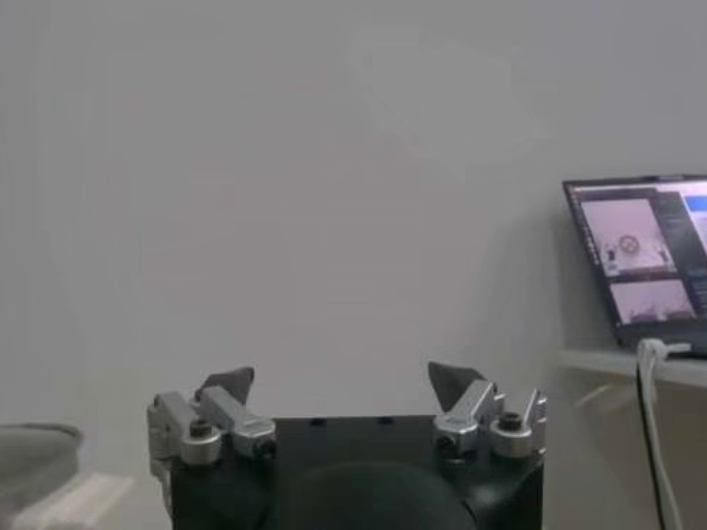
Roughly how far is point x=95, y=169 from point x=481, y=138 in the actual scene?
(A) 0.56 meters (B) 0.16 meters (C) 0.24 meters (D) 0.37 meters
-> A
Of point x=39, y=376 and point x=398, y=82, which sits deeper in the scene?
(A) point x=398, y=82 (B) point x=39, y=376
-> A
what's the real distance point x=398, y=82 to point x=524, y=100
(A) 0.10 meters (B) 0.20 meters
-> B
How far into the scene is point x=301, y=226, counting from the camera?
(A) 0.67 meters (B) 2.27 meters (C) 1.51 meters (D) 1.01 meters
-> A
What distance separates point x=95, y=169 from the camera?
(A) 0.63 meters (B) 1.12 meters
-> A
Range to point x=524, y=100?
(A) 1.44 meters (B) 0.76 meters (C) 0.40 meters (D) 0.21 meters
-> B
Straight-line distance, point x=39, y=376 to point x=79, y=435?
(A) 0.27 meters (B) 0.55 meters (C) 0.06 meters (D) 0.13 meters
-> A
